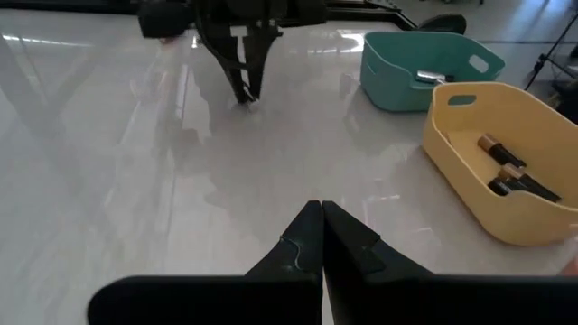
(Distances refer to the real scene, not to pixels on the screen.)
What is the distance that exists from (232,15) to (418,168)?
0.232m

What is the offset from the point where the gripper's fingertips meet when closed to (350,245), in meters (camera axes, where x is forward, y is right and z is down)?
(-0.039, 0.004, 0.001)

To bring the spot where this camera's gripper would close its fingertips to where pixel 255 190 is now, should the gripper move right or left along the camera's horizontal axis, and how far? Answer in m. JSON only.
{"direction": "left", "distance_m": 0.041}

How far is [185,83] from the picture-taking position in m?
0.361

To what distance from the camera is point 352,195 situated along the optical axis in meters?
0.252

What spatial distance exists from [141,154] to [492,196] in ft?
0.960

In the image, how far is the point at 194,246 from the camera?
0.207 metres

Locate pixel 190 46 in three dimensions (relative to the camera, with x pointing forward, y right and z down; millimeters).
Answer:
(437, -153, -177)

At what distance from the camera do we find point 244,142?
0.291 metres

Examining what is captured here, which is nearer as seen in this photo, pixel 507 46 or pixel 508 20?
pixel 507 46

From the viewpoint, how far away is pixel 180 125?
11.86 inches

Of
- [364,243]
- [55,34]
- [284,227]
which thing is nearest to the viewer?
[364,243]

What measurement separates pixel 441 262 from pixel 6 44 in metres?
0.577

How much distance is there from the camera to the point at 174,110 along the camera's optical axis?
318 mm

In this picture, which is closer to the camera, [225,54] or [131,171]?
[131,171]

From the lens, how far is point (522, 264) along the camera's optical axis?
0.217 meters

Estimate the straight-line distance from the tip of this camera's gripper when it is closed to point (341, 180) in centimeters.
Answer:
15.9

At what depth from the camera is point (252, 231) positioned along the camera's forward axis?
219 millimetres

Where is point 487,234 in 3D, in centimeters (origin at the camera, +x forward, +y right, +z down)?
(23.4, 15.8, 5.6)

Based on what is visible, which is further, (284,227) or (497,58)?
(497,58)

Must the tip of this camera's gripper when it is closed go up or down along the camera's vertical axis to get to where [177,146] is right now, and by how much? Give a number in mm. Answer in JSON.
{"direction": "up", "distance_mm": 35}

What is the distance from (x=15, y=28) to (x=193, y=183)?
434 millimetres

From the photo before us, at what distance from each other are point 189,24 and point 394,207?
9.65 inches

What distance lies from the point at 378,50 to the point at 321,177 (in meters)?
0.217

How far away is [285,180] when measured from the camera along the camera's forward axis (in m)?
0.259

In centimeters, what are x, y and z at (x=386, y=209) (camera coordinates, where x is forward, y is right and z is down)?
(24.4, 7.9, 3.8)

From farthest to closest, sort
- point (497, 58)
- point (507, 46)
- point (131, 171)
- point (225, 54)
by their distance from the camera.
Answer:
1. point (507, 46)
2. point (497, 58)
3. point (225, 54)
4. point (131, 171)
